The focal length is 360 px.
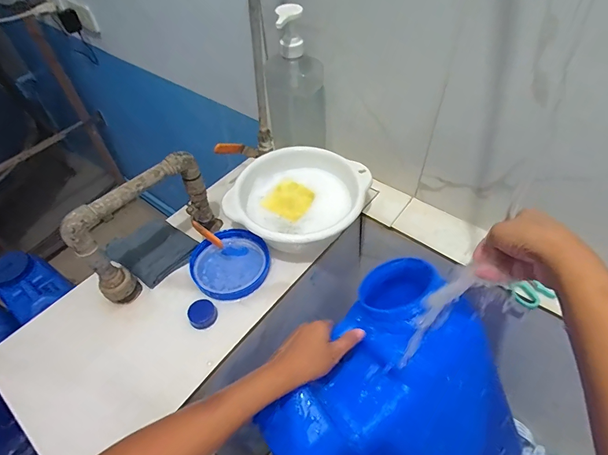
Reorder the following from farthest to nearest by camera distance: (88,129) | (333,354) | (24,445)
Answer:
(88,129)
(24,445)
(333,354)

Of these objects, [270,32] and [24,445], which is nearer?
[270,32]

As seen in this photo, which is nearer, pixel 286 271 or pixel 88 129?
pixel 286 271

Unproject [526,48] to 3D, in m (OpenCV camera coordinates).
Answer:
(0.255, -0.206, 0.413)

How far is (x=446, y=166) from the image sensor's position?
0.564 meters

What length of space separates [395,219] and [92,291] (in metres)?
0.496

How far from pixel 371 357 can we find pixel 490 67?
1.306ft

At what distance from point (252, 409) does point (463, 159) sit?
44.6 centimetres

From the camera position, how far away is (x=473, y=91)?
47.3 cm

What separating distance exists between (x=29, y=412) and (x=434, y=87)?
2.340ft

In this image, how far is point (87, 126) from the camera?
1.597m

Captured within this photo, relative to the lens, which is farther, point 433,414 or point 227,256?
point 227,256

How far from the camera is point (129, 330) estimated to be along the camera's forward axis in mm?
516

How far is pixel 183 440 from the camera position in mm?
336

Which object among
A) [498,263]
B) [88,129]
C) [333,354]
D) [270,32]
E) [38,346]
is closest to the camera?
[498,263]

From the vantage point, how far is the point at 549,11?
1.251 ft

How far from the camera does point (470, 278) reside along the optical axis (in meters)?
0.387

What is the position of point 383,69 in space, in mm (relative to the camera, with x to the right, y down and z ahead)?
(122, -242, 547)

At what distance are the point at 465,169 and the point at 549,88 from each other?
0.150 meters

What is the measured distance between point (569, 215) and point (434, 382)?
0.286 metres

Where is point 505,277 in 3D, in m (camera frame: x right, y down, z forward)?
(0.208, 0.052, 0.370)

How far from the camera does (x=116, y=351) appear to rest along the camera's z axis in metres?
0.508

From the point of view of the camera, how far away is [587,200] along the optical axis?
0.458 metres
